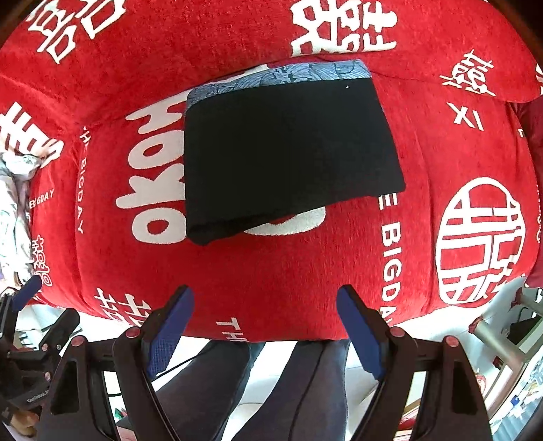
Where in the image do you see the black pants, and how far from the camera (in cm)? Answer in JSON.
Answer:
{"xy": [287, 157], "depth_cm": 23.8}

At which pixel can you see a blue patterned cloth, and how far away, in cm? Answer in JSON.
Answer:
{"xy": [287, 75], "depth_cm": 23.3}

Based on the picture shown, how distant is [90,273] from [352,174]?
0.548m

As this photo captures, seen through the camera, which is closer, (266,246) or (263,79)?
(263,79)

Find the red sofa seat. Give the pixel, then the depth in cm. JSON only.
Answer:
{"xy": [287, 272], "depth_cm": 30.8}

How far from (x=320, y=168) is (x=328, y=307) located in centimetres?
20.9

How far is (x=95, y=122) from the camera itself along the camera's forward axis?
347 mm

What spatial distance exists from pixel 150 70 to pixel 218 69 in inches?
4.72

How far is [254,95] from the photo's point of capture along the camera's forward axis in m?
0.237

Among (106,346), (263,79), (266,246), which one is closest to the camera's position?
(106,346)

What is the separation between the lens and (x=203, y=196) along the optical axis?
0.246 m

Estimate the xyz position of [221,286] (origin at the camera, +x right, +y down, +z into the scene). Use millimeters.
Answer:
(-79, 103, 322)

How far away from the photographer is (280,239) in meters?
0.304

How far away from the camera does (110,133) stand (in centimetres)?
35.4

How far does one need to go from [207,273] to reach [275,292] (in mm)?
110

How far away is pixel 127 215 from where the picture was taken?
0.341 m

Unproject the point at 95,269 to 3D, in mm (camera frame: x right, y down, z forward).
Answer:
(-389, 105, 352)

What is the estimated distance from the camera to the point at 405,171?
0.293 metres

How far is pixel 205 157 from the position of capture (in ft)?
0.805
